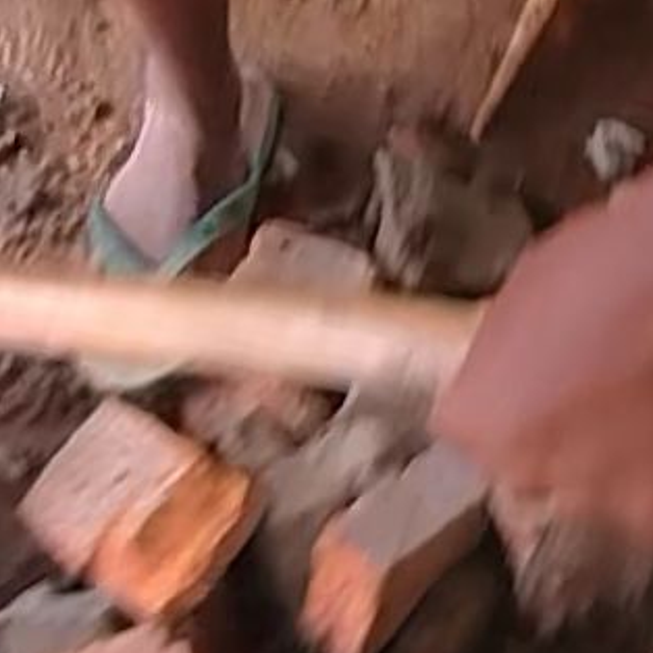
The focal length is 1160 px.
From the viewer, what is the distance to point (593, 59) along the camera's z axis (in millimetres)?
825

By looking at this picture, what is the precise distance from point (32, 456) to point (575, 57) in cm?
47.2

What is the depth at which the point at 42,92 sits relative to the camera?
3.023ft

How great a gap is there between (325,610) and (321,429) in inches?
4.32

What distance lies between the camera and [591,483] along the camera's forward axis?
0.33m

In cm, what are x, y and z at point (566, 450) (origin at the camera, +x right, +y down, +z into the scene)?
(7.0, 3.6, 33.2)

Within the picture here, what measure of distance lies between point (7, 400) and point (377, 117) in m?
0.33

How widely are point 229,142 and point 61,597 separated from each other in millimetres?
318

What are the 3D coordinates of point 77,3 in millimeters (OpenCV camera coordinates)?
(-195, -258, 953)

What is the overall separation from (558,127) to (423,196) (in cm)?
12.4

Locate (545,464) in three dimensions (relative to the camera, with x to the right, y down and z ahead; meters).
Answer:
(0.065, 0.041, 0.336)

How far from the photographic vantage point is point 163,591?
64.6cm

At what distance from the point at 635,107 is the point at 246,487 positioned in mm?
402

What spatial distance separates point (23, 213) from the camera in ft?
2.92

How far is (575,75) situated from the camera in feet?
2.71

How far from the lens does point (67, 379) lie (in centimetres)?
81.9

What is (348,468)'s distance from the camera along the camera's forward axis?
2.211 ft

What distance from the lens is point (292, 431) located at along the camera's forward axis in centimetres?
69.2
